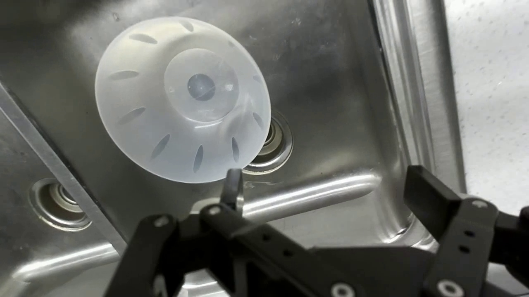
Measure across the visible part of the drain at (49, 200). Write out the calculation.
Actual size ~ 11.1 cm
Edges: (35, 183), (75, 230)
Size in pixels = sqrt((75 - 35)**2 + (230 - 183)**2) = 62 px
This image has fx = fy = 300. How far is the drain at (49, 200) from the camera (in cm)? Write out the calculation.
Distance = focal length * actual size / size in pixels = 300 * 11.1 / 62 = 53.7 cm
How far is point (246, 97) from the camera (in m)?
0.413
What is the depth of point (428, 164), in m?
0.306
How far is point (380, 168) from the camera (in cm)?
42.7
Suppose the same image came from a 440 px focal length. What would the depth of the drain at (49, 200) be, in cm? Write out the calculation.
Distance = focal length * actual size / size in pixels = 440 * 11.1 / 62 = 78.8 cm
